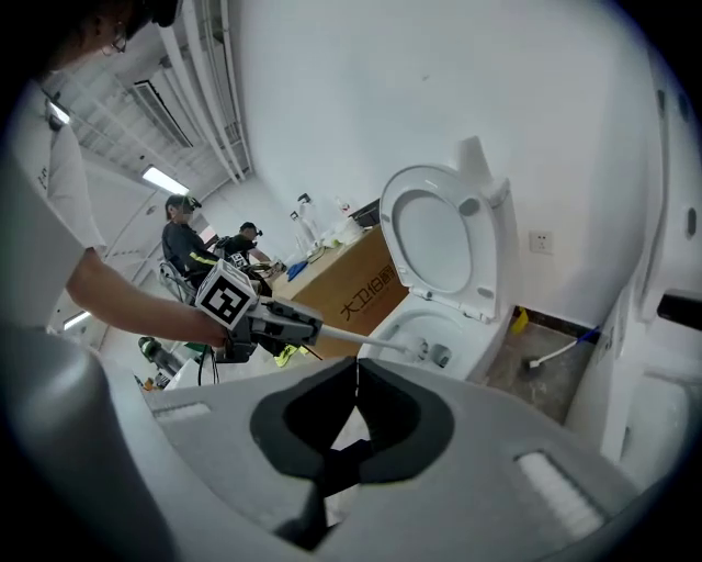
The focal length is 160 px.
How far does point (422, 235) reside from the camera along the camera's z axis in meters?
0.436

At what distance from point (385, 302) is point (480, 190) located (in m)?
0.691

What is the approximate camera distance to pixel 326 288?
27.81 inches

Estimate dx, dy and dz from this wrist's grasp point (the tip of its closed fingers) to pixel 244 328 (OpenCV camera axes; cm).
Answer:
(-16.0, 2.6, 11.1)

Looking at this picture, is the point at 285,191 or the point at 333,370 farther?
the point at 285,191

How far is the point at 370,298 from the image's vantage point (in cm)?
81.7

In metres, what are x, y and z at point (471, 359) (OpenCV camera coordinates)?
(0.300, 0.213, 0.347)

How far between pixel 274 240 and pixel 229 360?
3.768 metres

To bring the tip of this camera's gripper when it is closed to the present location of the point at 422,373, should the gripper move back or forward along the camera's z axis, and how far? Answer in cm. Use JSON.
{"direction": "back", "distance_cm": 2.6}

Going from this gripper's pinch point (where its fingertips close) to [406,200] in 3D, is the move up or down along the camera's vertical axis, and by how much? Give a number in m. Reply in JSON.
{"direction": "up", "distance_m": 0.253}

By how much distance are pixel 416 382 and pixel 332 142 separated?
1.179 metres

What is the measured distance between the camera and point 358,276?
0.767m

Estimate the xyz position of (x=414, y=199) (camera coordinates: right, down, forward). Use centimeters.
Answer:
(15.1, -19.6, 38.3)

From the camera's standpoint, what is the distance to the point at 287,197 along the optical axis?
7.807 feet

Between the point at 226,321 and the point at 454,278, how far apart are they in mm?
507

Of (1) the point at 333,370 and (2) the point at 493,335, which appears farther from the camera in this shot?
(2) the point at 493,335

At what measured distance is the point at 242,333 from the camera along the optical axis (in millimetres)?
217

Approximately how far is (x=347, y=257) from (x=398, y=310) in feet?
1.027

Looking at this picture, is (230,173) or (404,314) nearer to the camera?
(404,314)

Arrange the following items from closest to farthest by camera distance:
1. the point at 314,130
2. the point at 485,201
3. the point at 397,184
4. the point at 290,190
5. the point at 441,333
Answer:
the point at 485,201
the point at 397,184
the point at 441,333
the point at 314,130
the point at 290,190

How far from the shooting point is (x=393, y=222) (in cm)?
48.9

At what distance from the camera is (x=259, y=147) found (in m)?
1.842

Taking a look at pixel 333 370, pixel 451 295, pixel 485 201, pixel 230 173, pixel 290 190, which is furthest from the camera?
pixel 230 173

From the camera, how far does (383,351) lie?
61.0 centimetres

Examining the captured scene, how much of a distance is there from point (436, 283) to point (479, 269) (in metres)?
0.185

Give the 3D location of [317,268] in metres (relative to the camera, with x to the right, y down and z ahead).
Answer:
(-0.176, -0.039, 0.780)

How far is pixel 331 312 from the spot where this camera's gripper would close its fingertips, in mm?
653
